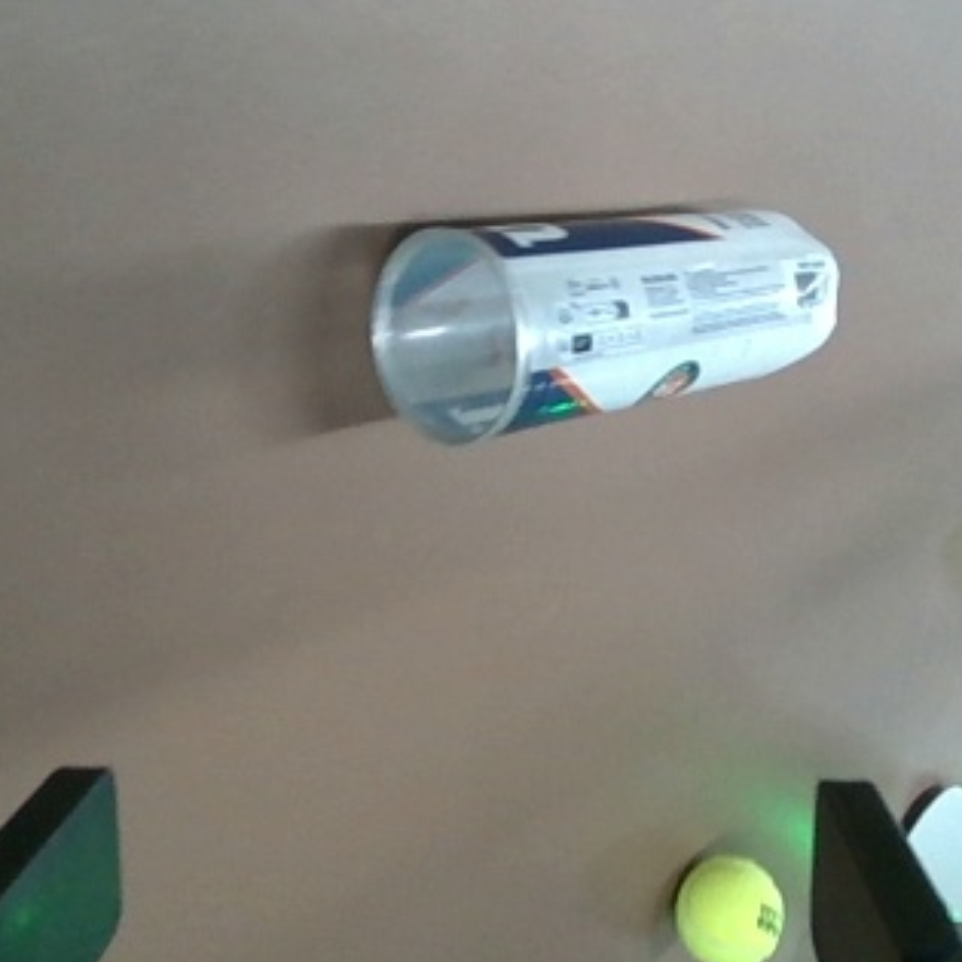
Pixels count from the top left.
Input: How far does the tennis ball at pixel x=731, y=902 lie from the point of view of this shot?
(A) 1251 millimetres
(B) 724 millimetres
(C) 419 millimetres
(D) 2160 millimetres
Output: B
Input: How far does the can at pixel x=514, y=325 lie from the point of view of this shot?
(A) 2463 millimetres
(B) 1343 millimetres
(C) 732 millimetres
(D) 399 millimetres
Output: D
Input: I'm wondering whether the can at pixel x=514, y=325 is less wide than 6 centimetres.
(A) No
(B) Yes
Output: A
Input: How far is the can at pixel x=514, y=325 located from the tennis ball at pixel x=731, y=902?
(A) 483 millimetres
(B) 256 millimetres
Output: A
